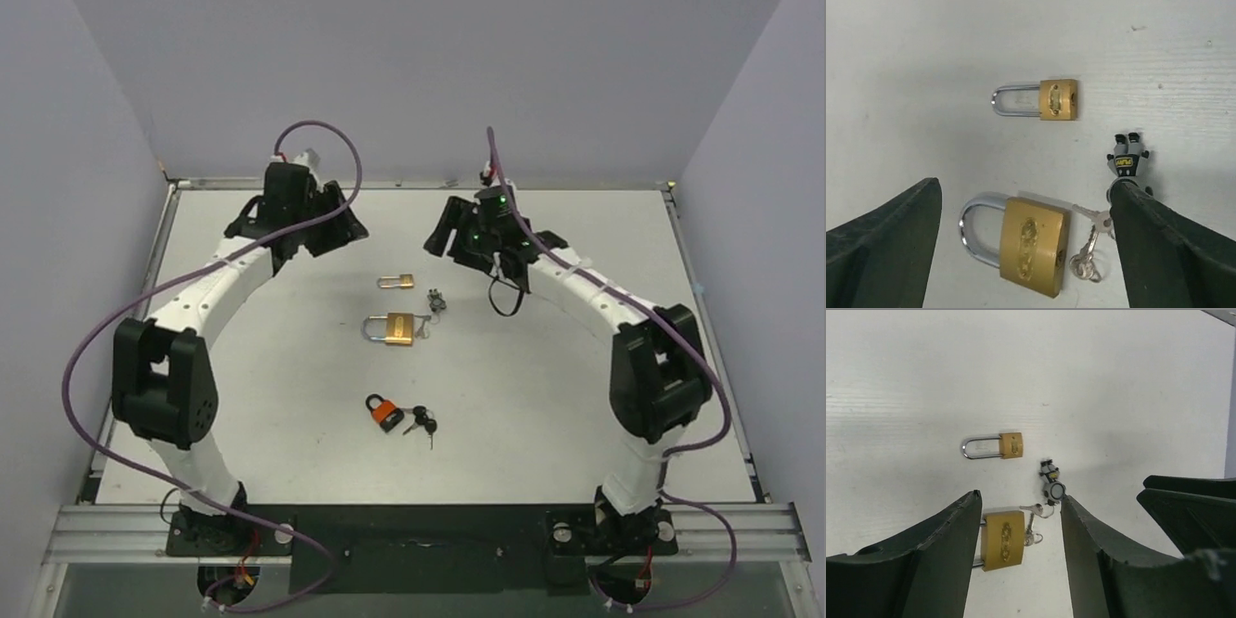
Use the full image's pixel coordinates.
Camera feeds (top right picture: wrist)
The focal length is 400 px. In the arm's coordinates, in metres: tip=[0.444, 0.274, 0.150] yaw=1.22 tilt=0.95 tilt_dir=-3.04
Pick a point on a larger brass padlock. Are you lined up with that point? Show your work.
Larger brass padlock: pixel (1024, 241)
Spot straight below the gripper: (1134, 157)
Error right in the picture ≈ -0.083 m
Error up in the picture ≈ -0.068 m
Picture right, in the arm's axes = (cos(yaw), sin(yaw)) = (cos(1.22), sin(1.22)) = (0.344, 0.939)
Picture up, in the arm's axes = (-sin(yaw), cos(yaw)) = (-0.939, 0.344)
Move = error right · picture right + error up · picture up = -0.083 · (0.344, 0.939) + (-0.068) · (-0.939, 0.344) = (0.035, -0.101) m
New position = tip + move = (0.444, 0.274) + (0.035, -0.101) = (0.479, 0.173) m
Length of the move = √(0.035² + (-0.101)²) = 0.107 m
Lined up (within 0.02 m)? 0.107 ≥ 0.02, so no
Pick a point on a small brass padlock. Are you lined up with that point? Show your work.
Small brass padlock: pixel (1042, 99)
Spot straight below the gripper: (1134, 157)
Error right in the picture ≈ -0.069 m
Error up in the picture ≈ 0.040 m
Picture right, in the arm's axes = (cos(yaw), sin(yaw)) = (cos(1.22), sin(1.22)) = (0.344, 0.939)
Picture up, in the arm's axes = (-sin(yaw), cos(yaw)) = (-0.939, 0.344)
Move = error right · picture right + error up · picture up = -0.069 · (0.344, 0.939) + 0.040 · (-0.939, 0.344) = (-0.061, -0.051) m
New position = tip + move = (0.444, 0.274) + (-0.061, -0.051) = (0.383, 0.223) m
Length of the move = √((-0.061)² + (-0.051)²) = 0.080 m
Lined up (within 0.02 m)? 0.080 ≥ 0.02, so no
